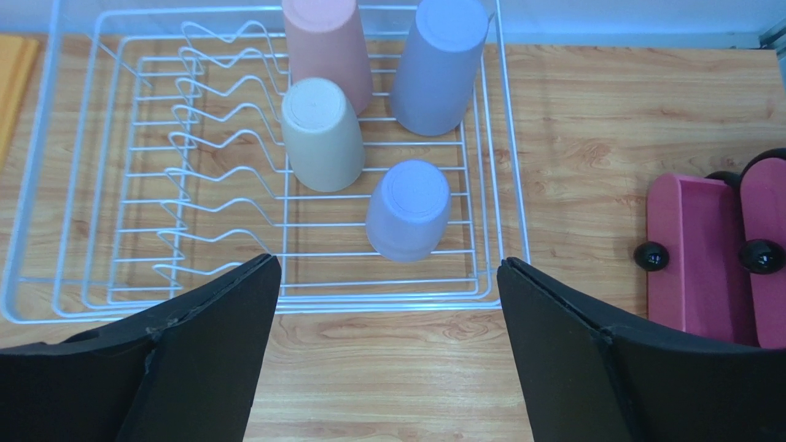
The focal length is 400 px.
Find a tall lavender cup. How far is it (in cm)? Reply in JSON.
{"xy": [438, 65], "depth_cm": 33.2}
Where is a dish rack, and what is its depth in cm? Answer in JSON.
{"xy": [388, 299], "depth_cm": 41.2}
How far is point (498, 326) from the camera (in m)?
0.410
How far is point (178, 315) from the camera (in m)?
0.088
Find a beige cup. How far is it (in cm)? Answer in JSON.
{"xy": [323, 134], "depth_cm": 31.7}
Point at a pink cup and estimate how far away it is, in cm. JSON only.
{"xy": [325, 50], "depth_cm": 33.0}
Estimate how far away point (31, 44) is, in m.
0.468
